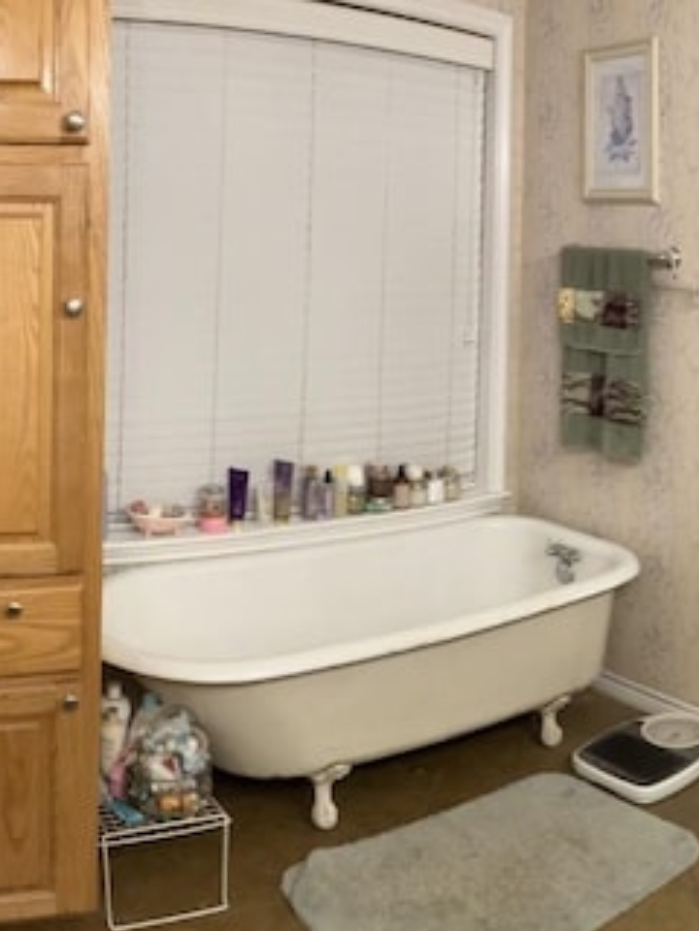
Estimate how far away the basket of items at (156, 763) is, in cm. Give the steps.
Edge pixels: (153, 693), (153, 821)
Physical span ≈ 28.5 cm
Span in the image = 821 - 693 = 128 px
Focal length ≈ 1330 px
Distance from the camera = focal length * physical span / span in the image = 1330 * 28.5 / 128 = 296.1 cm
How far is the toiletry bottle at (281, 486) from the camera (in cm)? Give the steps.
Edge pixels: (283, 459), (280, 521)
Physical span ≈ 17.9 cm
Span in the image = sqrt((283 - 280)^2 + (521 - 459)^2) = 62 px
Distance from the camera = focal length * physical span / span in the image = 1330 * 17.9 / 62 = 384.0 cm
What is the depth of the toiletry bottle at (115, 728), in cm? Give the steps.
Edge pixels: (115, 680), (111, 777)
Physical span ≈ 21.7 cm
Span in the image = sqrt((115 - 111)^2 + (777 - 680)^2) = 97 px
Distance from the camera = focal length * physical span / span in the image = 1330 * 21.7 / 97 = 297.5 cm
